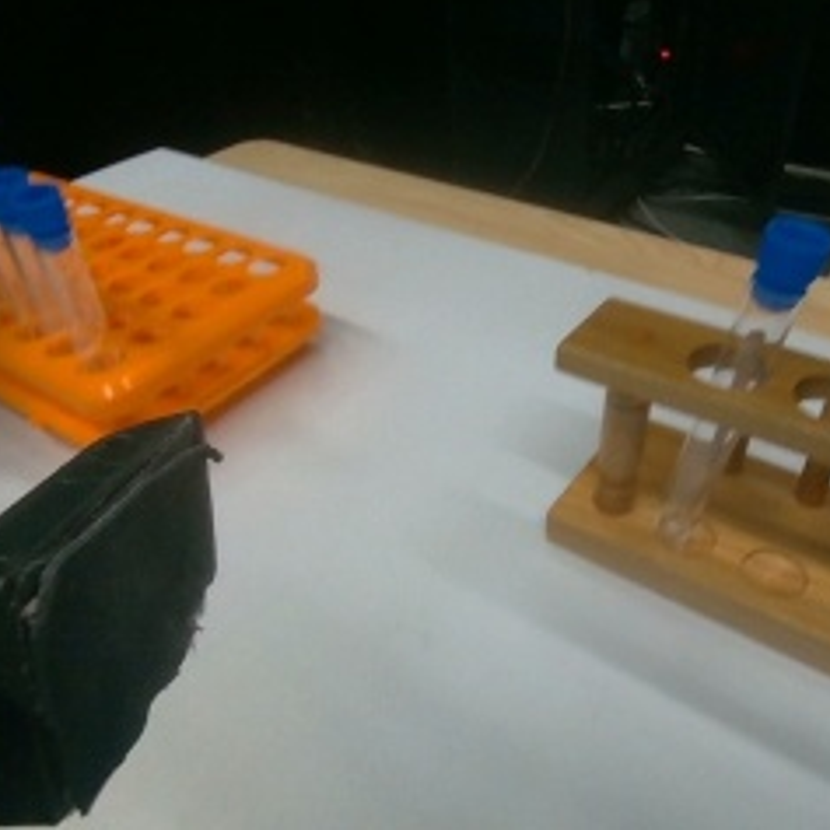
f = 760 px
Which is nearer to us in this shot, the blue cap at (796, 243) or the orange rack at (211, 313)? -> the blue cap
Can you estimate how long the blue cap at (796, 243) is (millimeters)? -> about 23 millimeters
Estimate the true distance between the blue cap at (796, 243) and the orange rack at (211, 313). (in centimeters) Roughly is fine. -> about 23 centimeters
